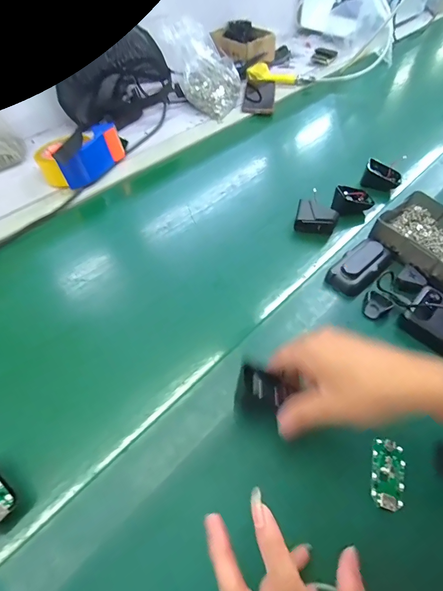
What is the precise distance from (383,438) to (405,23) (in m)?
1.76

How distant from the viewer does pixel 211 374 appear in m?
0.39

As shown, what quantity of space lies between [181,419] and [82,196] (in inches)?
18.44

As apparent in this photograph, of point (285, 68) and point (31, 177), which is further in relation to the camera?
point (285, 68)

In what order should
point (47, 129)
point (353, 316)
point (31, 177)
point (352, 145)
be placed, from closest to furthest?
point (353, 316) → point (31, 177) → point (47, 129) → point (352, 145)

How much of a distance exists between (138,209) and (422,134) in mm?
809

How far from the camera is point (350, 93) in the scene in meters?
0.99

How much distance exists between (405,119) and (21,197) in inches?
40.71

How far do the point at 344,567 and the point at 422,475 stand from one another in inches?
5.89

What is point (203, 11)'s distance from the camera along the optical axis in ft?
3.62

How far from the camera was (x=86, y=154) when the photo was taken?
60.9 centimetres

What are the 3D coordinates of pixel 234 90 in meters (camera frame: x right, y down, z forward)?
(0.033, -0.498, 0.802)

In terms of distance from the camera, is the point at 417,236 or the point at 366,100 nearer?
the point at 417,236

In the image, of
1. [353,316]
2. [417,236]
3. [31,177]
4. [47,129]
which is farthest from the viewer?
[47,129]

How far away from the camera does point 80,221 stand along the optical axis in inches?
25.93

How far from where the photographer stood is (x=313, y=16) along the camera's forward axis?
46.62 inches

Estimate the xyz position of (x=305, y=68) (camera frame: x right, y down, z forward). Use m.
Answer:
(0.250, -0.679, 0.986)

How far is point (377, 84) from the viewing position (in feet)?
3.35

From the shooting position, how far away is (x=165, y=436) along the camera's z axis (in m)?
0.35

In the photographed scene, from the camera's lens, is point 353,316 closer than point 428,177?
Yes

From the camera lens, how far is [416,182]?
0.64 metres

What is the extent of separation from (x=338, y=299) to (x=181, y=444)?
0.914 feet

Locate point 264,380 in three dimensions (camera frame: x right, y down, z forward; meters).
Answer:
(0.044, 0.086, 0.335)
